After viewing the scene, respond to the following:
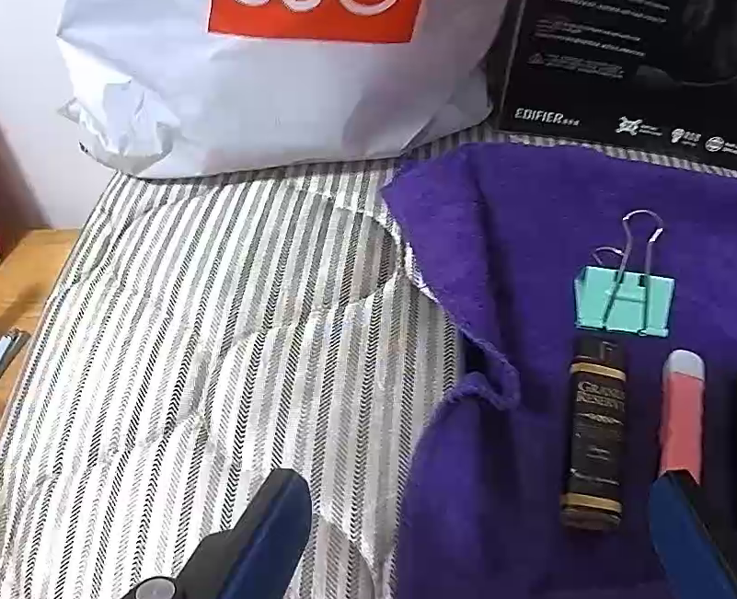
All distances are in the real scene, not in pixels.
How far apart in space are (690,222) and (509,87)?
128 millimetres

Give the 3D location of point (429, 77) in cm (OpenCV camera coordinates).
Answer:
(2.6, -10.9, 26.3)

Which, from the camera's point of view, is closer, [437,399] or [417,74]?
[437,399]

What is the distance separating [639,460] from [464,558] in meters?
0.09

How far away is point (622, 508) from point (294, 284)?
16.8cm

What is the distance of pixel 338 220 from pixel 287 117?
2.29 inches

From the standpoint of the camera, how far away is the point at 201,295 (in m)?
0.25

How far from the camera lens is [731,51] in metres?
0.26

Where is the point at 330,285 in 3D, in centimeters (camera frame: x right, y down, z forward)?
(-1.7, -0.6, 25.6)

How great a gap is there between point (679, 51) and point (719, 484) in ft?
0.78

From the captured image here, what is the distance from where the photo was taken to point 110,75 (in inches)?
9.97

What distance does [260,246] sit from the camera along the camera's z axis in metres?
0.27

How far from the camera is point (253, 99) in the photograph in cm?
24.6

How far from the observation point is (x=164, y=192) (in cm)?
30.1

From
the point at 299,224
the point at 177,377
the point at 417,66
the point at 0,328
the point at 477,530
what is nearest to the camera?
the point at 477,530

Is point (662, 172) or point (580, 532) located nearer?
point (580, 532)

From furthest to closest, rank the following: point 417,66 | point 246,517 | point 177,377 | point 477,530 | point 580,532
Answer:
point 417,66 > point 177,377 > point 580,532 > point 477,530 > point 246,517

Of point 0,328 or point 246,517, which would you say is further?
point 0,328

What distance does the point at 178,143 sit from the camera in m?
0.27

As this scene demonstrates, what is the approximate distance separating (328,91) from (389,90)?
1.18 inches

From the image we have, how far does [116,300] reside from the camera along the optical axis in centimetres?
25.4

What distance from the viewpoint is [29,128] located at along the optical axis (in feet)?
1.54

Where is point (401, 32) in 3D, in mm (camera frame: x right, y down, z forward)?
(10, -113, 221)
